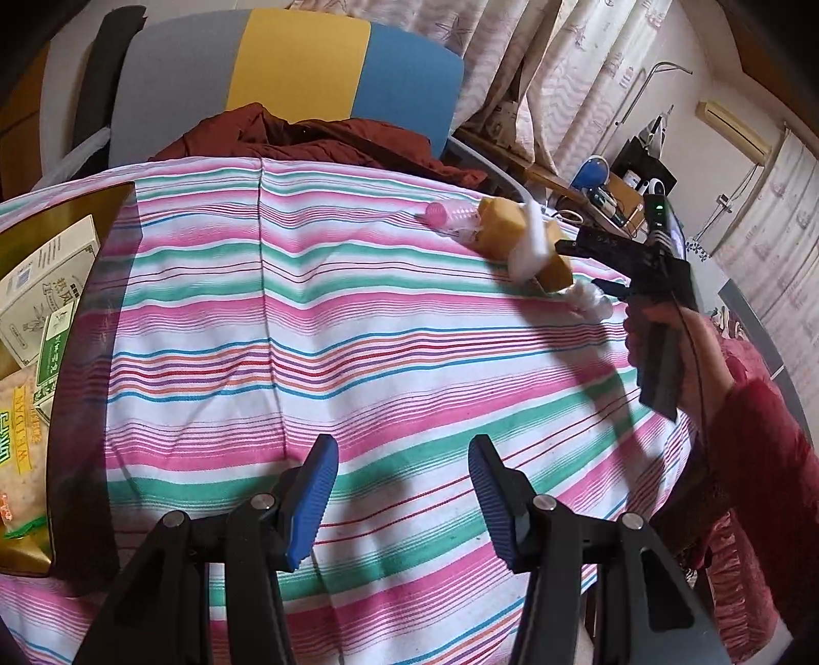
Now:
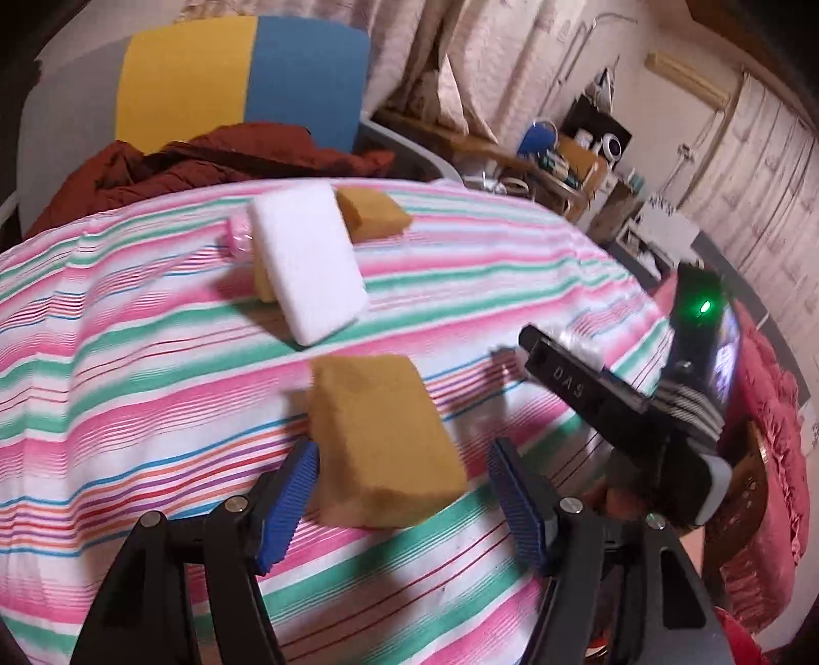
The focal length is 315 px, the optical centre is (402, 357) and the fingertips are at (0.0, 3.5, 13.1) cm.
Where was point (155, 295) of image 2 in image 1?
[378, 232]
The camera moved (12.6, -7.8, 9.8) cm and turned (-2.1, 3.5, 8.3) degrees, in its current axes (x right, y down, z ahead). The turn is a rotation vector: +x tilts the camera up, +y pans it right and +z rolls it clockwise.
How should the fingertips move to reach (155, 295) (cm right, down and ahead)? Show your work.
In image 1: (378, 232)
Lens distortion: too large to triangulate
Depth ≈ 17.7 cm
Right of the camera ≈ -18.3 cm
Down from the camera ≈ -4.5 cm
Offset = (right, down, depth) - fingertips = (-18.3, -4.5, 17.7) - (0.0, 3.5, 13.1) = (-18.3, -8.0, 4.6) cm
If I closed now, would that point be between the fingertips? no
